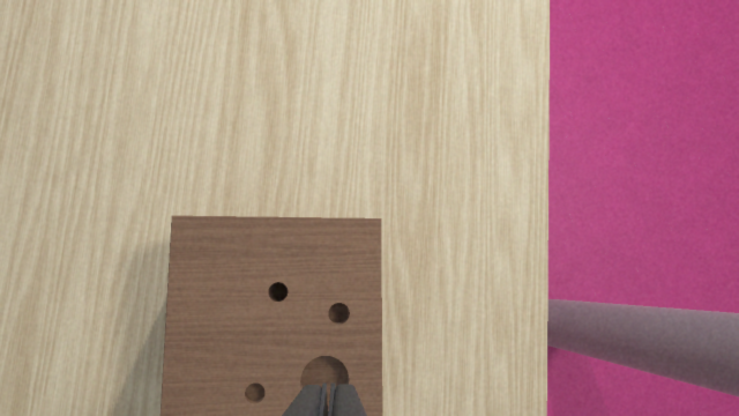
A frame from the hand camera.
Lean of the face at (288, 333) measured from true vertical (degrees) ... 90 degrees
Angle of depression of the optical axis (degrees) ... 79 degrees
